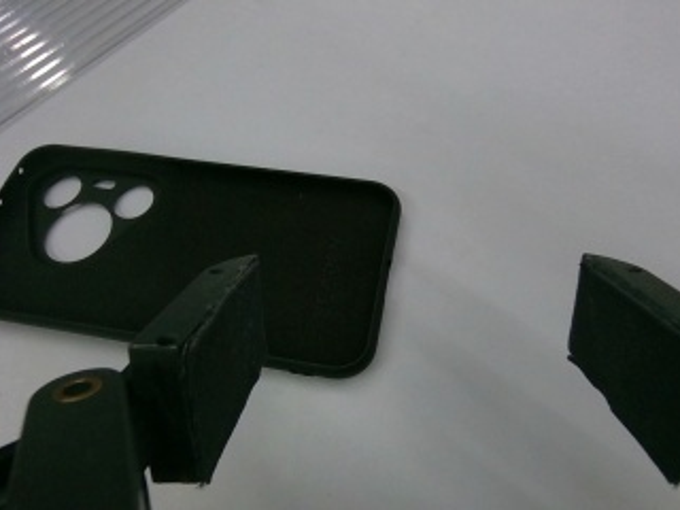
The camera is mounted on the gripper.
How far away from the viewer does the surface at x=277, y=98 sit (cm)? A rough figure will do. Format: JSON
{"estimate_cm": 23}

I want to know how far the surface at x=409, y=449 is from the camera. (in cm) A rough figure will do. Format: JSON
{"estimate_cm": 15}

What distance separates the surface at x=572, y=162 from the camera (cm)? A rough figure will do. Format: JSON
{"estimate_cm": 19}

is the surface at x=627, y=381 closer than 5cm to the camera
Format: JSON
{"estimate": false}

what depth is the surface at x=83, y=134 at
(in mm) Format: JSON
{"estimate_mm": 237}

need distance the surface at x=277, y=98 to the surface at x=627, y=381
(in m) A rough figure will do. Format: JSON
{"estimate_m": 0.20}

